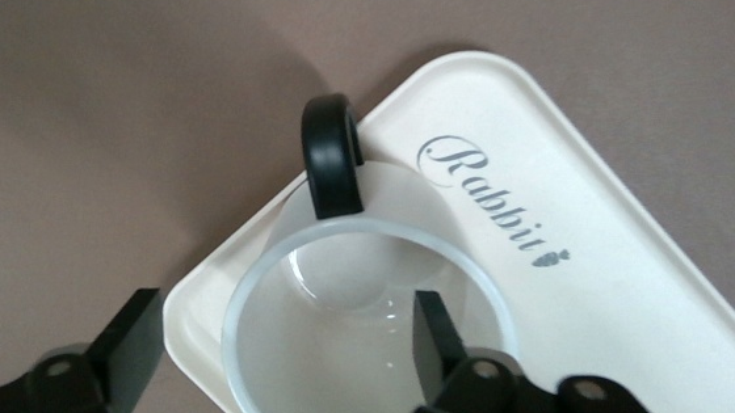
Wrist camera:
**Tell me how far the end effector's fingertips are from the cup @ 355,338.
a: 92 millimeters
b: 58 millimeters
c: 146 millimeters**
a: 92 millimeters

